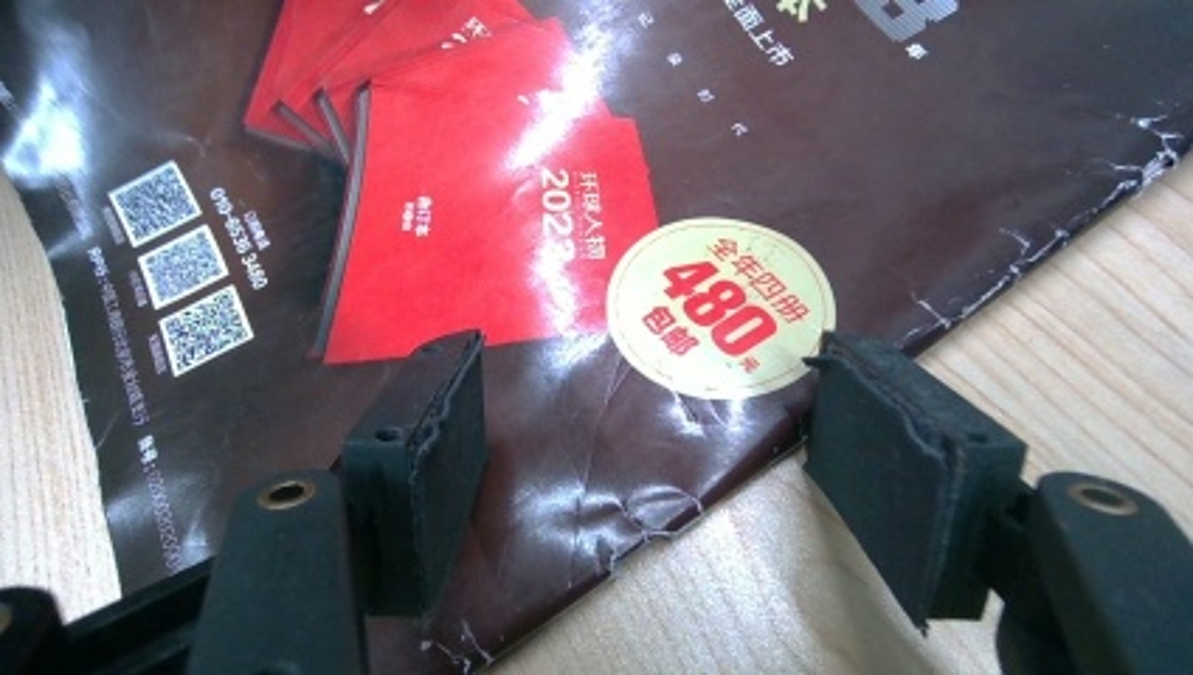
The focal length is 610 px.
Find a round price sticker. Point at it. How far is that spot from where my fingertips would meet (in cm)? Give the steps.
Where the fingertips would meet: at (643, 372), depth ≈ 11.2 cm
Round price sticker: at (721, 307), depth ≈ 12.5 cm
Ahead = object depth − fingertip depth = 12.5 − 11.2 = 1.3 cm
Right of the fingertips ≈ 1.7 cm
Down from the fingertips ≈ -1.2 cm
Distance = √(ahead² + right² + down²) = √(1.3² + 1.7² + (-1.2)²) = 2.5 cm
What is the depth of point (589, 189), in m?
0.14
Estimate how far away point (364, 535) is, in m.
0.07
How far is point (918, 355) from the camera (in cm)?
11.6
